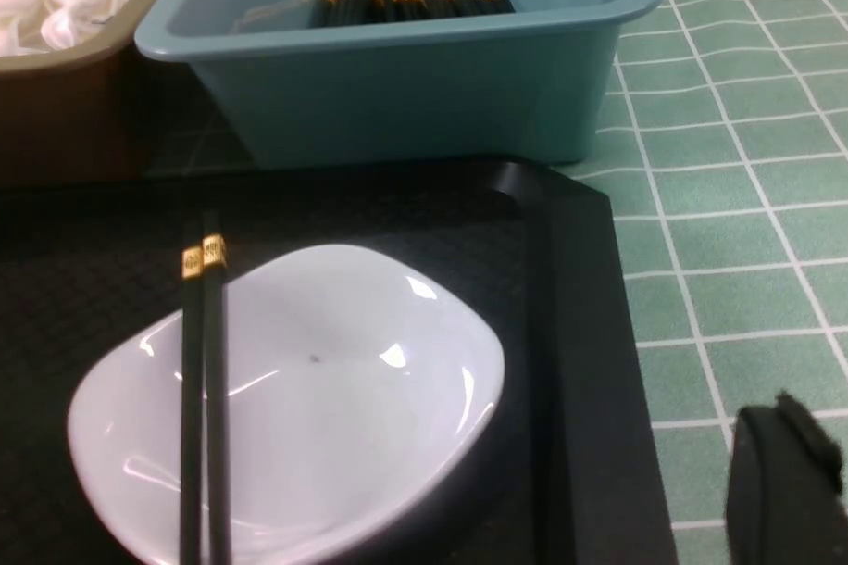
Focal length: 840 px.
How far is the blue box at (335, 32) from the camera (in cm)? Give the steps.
Real size ~ 21.1 cm
Edges: (136, 32), (619, 32)
Size in pixels = 619 - 136 = 483 px
Depth = focal length * real size / size in pixels = 840 * 21.1 / 483 = 36.7 cm
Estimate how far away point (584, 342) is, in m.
0.282
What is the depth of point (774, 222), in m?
0.382
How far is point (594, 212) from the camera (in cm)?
33.9
